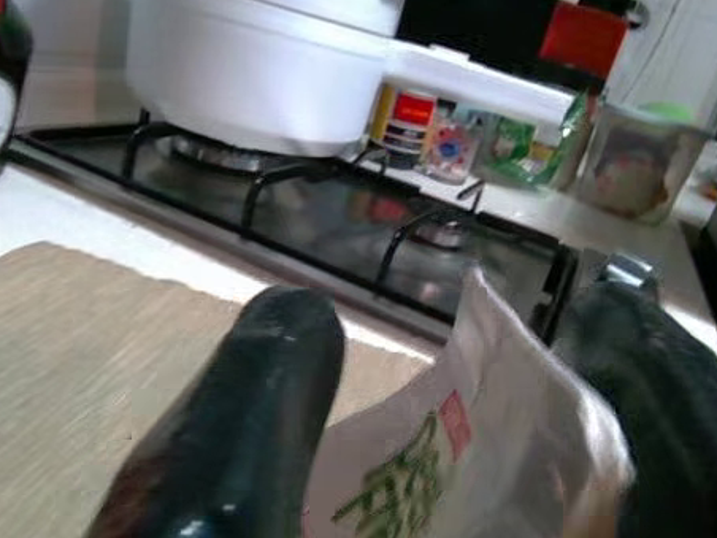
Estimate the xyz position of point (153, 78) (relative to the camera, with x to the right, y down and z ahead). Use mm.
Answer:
(-139, -129, 445)

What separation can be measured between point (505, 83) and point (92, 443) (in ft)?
1.411

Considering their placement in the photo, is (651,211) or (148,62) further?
(651,211)

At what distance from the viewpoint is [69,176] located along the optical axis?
1.408 ft

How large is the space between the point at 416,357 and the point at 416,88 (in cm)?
27.3

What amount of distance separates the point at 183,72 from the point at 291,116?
0.076 meters

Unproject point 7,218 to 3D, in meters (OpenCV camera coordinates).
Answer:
(-0.195, -0.028, 0.368)

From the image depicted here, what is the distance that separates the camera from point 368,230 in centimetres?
47.6

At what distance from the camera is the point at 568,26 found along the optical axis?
37.83 inches

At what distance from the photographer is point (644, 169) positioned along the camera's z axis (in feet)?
2.724

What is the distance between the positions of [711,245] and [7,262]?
2.421 ft

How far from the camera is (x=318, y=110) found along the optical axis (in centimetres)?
45.5

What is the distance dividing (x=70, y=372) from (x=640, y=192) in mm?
772

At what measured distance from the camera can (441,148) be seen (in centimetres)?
74.3

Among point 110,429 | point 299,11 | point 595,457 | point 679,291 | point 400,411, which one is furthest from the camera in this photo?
point 679,291

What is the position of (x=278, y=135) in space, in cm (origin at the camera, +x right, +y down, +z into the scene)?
(-5.5, -9.2, 45.0)

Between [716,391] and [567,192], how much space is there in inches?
34.16

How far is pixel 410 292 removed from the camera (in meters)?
0.392

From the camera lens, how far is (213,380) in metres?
0.070

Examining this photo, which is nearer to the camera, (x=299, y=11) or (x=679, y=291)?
(x=299, y=11)

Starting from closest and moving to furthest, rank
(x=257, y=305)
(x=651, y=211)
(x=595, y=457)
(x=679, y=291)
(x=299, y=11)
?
(x=595, y=457) → (x=257, y=305) → (x=299, y=11) → (x=679, y=291) → (x=651, y=211)

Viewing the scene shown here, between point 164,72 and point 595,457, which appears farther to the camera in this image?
point 164,72

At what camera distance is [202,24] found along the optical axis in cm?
41.8
